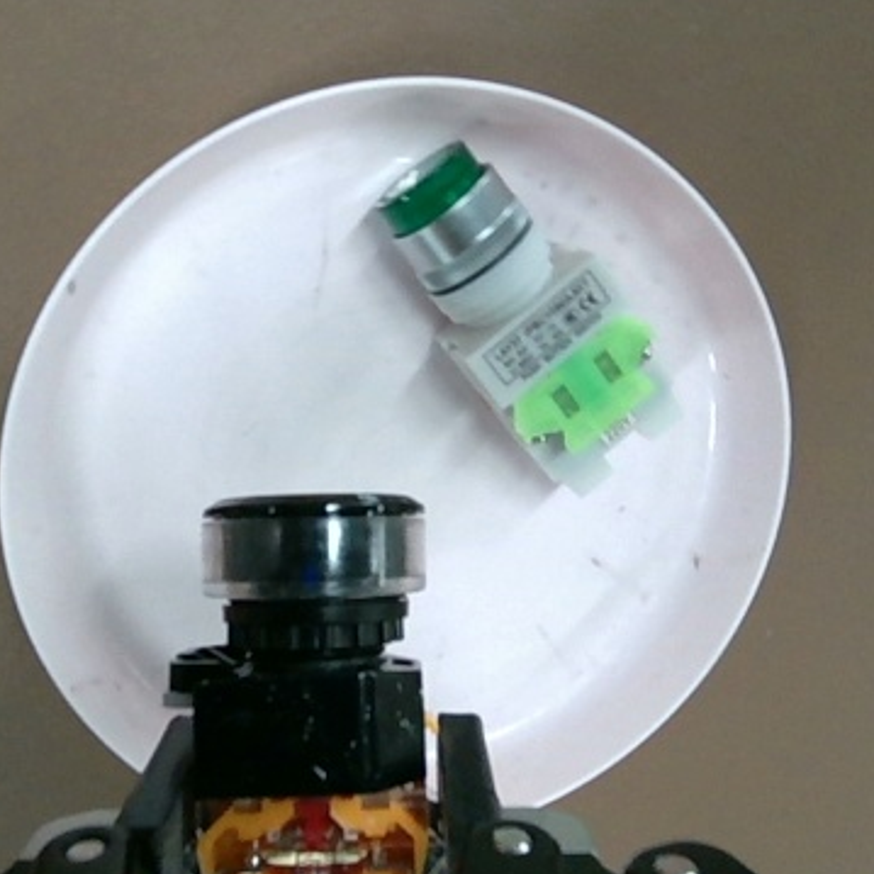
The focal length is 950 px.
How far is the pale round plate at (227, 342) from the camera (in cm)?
22.2
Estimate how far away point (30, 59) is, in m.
0.194
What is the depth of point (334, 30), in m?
0.205
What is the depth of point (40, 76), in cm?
19.5
